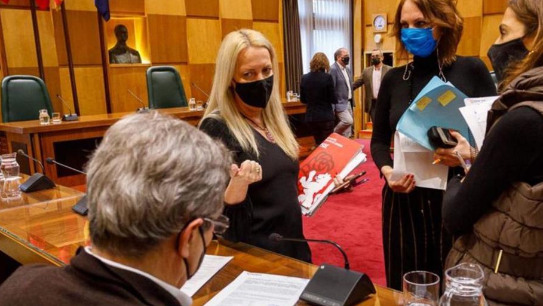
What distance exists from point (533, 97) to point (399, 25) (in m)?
0.83

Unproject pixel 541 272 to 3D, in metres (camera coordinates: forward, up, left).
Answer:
(1.15, -0.28, -0.64)

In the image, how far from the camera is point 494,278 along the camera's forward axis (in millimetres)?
1137

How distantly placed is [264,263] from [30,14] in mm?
5508

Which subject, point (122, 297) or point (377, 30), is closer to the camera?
point (122, 297)

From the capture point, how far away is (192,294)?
1279 millimetres

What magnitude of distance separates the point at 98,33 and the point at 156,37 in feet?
2.49

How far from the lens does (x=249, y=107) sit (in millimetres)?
1751

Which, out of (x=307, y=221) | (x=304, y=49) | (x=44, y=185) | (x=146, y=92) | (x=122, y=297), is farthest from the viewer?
(x=304, y=49)

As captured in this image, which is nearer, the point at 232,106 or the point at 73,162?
the point at 232,106

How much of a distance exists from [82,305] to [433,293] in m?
0.76

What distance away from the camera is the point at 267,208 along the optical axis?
65.2 inches

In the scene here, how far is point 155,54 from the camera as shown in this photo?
22.3ft

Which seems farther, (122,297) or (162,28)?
(162,28)

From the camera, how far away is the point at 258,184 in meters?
1.64

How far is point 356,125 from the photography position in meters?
9.46

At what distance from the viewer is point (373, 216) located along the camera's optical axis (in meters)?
4.27

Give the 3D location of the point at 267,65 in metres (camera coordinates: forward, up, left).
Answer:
(1.73, 0.30, 0.01)

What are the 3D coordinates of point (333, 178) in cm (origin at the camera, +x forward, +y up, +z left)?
(172, -9, -21)

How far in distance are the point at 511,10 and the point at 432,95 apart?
1.28ft

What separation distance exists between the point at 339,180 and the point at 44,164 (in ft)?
10.9

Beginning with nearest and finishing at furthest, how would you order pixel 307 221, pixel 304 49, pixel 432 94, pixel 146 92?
pixel 432 94, pixel 307 221, pixel 146 92, pixel 304 49

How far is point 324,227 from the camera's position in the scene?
409cm
